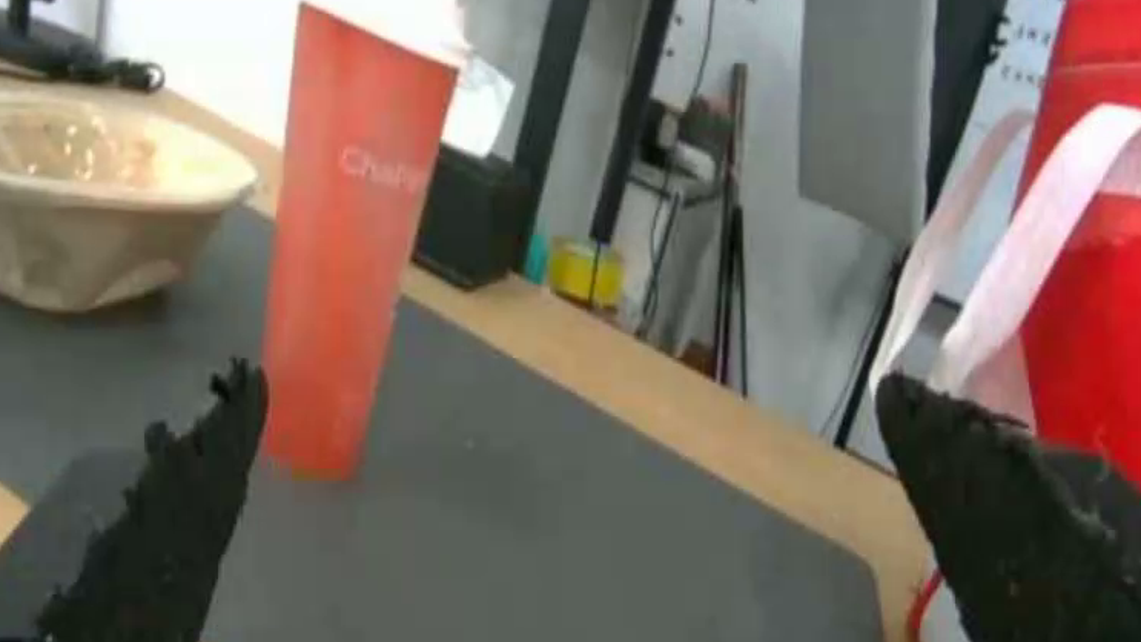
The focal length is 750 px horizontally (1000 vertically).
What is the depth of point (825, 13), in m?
1.71
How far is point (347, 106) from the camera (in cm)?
32.5
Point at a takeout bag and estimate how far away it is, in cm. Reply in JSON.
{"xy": [1098, 330], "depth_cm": 26.6}
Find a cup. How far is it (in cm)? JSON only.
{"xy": [367, 97], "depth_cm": 32.5}
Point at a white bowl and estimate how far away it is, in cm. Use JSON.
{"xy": [80, 205], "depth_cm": 38.9}
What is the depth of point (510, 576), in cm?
37.9
